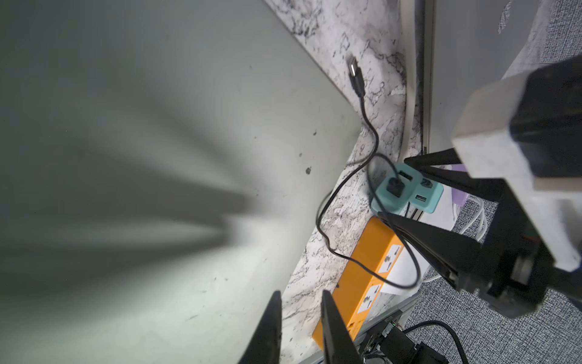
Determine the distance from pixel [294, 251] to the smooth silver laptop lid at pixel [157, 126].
0.103 m
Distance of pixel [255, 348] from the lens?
0.063 m
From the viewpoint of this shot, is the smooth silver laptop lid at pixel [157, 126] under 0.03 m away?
no
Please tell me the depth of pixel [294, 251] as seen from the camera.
0.139 m
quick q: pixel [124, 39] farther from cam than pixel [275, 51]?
no
